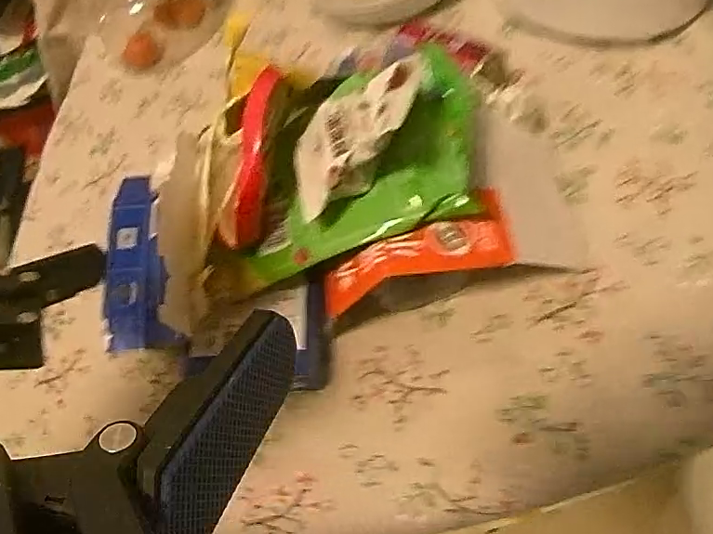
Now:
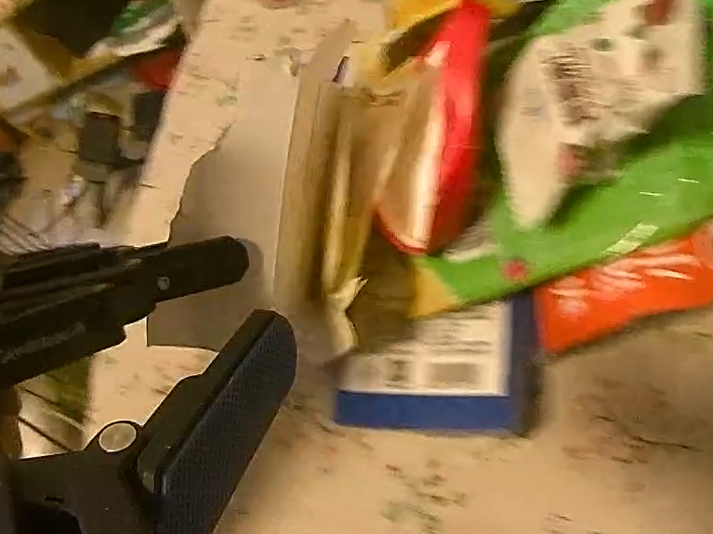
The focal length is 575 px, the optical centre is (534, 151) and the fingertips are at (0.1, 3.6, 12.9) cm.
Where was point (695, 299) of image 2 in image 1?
[422, 270]
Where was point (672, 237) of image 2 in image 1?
[406, 230]
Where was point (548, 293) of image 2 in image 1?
[332, 276]
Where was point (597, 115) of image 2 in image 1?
[350, 148]
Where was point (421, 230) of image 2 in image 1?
[234, 232]
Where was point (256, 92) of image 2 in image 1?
[123, 143]
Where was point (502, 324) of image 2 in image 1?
[300, 301]
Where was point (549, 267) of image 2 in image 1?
[325, 254]
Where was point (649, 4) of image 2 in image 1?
[391, 78]
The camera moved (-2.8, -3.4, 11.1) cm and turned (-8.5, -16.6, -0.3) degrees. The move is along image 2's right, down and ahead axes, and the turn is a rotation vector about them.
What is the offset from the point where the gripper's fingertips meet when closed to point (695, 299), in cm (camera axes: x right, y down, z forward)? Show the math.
In image 1: (422, 270)
Lens distortion: small
Without the rotation = (422, 270) rotated by (8.5, 16.6, 0.3) degrees = (591, 181)
Disparity in y = 181 - 299 = -118 px
Pixels from centre = 181 - 151 = 30 px
Depth = (focal length * move down - pixels from centre * move ahead) / disparity = (575 * (-3.4) - 30 * 11.1) / (-118) = (-1955 - 333) / (-118) = -2288 / (-118) = 19.4 cm
Right of the camera ≈ 5.7 cm
Down from the camera ≈ 5.3 cm
From the fingertips = (right, down, depth) - fingertips = (5.7, 5.3, 19.4) - (0.1, 3.6, 12.9) = (5.6, 1.7, 6.5) cm
If I closed now, would that point be between the fingertips? no
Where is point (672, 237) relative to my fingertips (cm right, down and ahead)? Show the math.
In image 1: (406, 230)
Lens distortion: too large to triangulate
Estimated depth ≈ 19.6 cm
Right of the camera = (x - centre x) * depth / focal length = (672 - 534) * 19.6 / 575 = 4.7 cm
Down from the camera = (y - centre y) * depth / focal length = (237 - 151) * 19.6 / 575 = 2.9 cm
From the fingertips = (right, down, depth) - fingertips = (4.7, 2.9, 19.6) - (0.1, 3.6, 12.9) = (4.6, -0.7, 6.7) cm
If I closed now, would that point be between the fingertips? no
